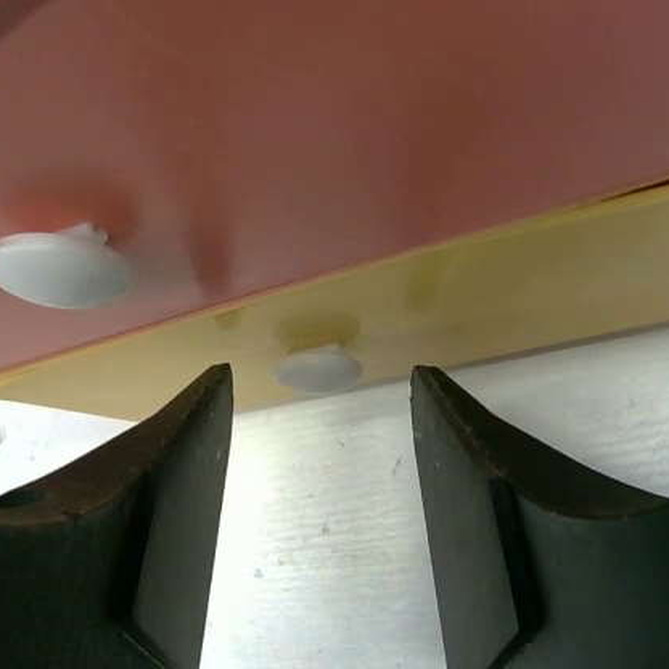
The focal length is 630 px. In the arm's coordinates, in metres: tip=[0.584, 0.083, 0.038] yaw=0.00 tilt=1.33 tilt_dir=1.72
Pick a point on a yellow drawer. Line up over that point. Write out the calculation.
Yellow drawer: pixel (560, 277)
Going straight down, the gripper lands at: (317, 386)
Error right in the picture ≈ 0.059 m
Error up in the picture ≈ 0.010 m
Picture right, in the arm's axes = (cos(yaw), sin(yaw)) = (cos(0.00), sin(0.00)) = (1.000, 0.000)
Picture up, in the arm's axes = (-sin(yaw), cos(yaw)) = (0.000, 1.000)
Move = error right × picture right + error up × picture up = 0.059 × (1.000, 0.000) + 0.010 × (0.000, 1.000) = (0.059, 0.010) m
Goal = tip + move = (0.584, 0.083) + (0.059, 0.010) = (0.643, 0.093) m
Distance to move = √(0.059² + 0.010²) = 0.060 m
Lined up before the move (within 0.02 m)? 0.060 ≥ 0.02, so no
